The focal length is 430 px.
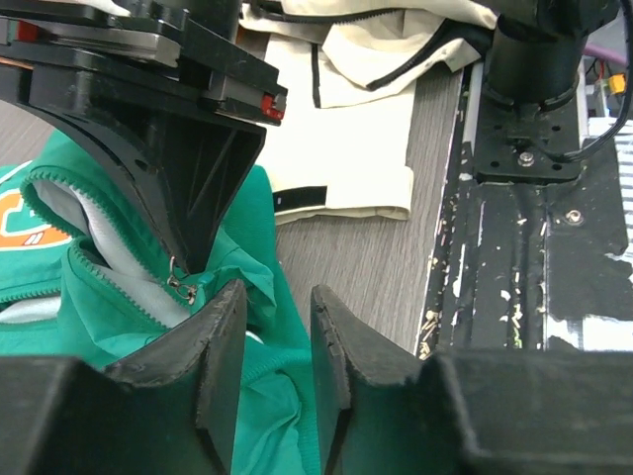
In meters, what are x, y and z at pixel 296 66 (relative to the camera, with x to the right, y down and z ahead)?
(-0.021, -0.175, 0.437)

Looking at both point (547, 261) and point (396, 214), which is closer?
point (547, 261)

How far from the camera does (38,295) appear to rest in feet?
0.906

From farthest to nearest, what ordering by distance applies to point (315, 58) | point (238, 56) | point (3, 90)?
point (315, 58)
point (238, 56)
point (3, 90)

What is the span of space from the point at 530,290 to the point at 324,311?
0.682 feet

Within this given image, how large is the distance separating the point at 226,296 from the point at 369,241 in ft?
0.676

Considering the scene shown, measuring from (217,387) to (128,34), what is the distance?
0.307 feet

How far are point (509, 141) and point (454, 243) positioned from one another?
0.100 m

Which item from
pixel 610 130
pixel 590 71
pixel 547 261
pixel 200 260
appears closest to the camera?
pixel 200 260

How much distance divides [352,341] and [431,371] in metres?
0.052

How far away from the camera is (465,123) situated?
370mm

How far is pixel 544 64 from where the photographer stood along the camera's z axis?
31.8 centimetres

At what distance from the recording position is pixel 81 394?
0.038m

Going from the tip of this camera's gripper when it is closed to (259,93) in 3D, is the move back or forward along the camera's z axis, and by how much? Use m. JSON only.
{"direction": "forward", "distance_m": 0.023}

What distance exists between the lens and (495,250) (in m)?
0.296

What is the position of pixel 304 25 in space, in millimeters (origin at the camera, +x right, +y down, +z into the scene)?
(-13, -222, 447)

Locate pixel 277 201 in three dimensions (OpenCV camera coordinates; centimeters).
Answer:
(-3.1, -2.8, 33.2)

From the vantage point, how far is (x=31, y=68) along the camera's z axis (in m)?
0.122

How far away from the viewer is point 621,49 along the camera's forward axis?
379 mm

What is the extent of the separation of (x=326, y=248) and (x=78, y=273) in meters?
0.170

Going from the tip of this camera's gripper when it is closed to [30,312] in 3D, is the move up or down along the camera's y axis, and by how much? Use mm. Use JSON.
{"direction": "down", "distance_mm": 34}

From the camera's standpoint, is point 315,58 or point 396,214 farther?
point 315,58

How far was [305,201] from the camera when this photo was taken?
0.325 meters

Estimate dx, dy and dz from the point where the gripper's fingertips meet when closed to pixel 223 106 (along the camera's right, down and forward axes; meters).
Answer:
(-0.020, -0.066, 0.003)

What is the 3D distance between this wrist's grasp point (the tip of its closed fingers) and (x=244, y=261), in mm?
80

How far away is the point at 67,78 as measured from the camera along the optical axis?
0.112 metres

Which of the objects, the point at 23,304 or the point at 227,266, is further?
the point at 23,304
